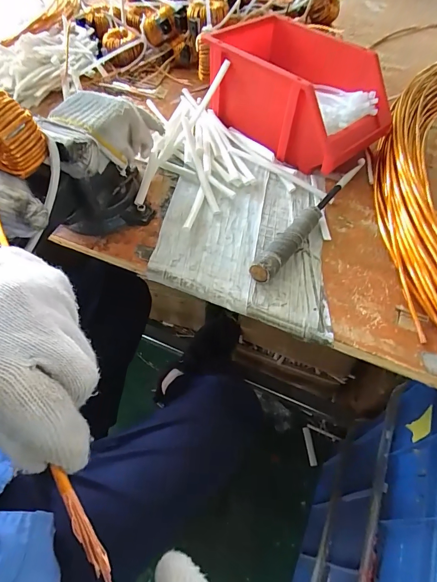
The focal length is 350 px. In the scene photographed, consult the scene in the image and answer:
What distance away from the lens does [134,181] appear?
468mm

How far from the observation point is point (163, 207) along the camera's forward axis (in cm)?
47.1

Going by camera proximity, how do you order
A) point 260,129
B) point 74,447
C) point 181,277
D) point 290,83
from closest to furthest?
point 74,447 < point 181,277 < point 290,83 < point 260,129

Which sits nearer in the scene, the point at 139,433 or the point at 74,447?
the point at 74,447

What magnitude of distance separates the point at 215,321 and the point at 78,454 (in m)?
0.827

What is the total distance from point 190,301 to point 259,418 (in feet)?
1.403

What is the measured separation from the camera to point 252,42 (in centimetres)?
59.8

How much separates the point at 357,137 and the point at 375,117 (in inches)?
2.12

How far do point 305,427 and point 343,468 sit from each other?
6.35 inches

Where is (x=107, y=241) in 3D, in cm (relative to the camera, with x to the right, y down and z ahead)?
(-13.7, -6.2, 43.5)

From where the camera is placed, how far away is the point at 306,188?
1.580ft

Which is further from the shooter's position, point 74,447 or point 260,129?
point 260,129

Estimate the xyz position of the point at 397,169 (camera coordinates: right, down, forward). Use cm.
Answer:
(24.1, -16.4, 47.5)

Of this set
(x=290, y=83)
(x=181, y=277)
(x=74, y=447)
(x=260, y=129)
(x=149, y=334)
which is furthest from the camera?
(x=149, y=334)

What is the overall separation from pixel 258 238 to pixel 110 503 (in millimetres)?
361

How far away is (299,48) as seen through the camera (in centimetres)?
62.0

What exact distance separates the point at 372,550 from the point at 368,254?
1.302 feet

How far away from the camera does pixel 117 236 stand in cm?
43.6

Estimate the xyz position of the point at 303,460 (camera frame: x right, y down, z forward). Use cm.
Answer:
(25.1, 50.0, 103.9)

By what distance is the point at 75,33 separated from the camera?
727 millimetres

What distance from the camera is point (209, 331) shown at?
40.03 inches

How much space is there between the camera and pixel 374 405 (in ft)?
2.752

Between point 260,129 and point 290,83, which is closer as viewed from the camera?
point 290,83
